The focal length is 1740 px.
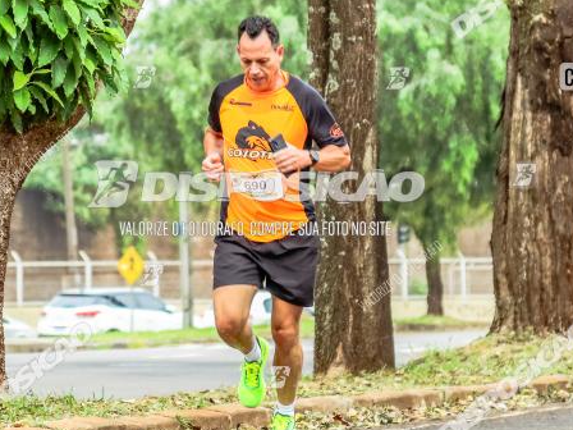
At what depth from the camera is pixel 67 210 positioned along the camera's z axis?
58188 millimetres

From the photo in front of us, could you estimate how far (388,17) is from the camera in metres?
36.8

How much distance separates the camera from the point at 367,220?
1410 cm

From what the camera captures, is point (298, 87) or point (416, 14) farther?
point (416, 14)

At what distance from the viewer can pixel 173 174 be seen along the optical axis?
39.5 meters

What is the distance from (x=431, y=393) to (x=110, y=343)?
21.3 metres

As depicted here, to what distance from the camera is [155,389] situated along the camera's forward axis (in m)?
16.5

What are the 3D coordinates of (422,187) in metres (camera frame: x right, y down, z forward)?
(2.97, -0.60, 38.06)

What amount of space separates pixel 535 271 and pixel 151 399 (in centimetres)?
504

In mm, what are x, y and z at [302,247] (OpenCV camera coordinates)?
(81, 165, 8845)

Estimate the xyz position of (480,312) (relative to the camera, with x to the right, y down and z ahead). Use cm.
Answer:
(533, 269, 4803)

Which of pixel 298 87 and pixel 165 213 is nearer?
pixel 298 87

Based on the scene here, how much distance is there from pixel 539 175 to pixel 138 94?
24.3 m

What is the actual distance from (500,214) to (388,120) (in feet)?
70.3

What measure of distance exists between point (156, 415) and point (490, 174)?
29.3 meters

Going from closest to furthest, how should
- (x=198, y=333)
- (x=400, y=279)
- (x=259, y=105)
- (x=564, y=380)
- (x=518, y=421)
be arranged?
(x=259, y=105), (x=518, y=421), (x=564, y=380), (x=198, y=333), (x=400, y=279)

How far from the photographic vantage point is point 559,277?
15.4 m

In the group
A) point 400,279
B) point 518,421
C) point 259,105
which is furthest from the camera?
point 400,279

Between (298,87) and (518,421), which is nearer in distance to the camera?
(298,87)

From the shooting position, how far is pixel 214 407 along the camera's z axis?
1048cm

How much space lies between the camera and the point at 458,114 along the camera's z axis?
124 ft

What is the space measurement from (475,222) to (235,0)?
812 centimetres

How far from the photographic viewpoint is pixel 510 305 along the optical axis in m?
15.4
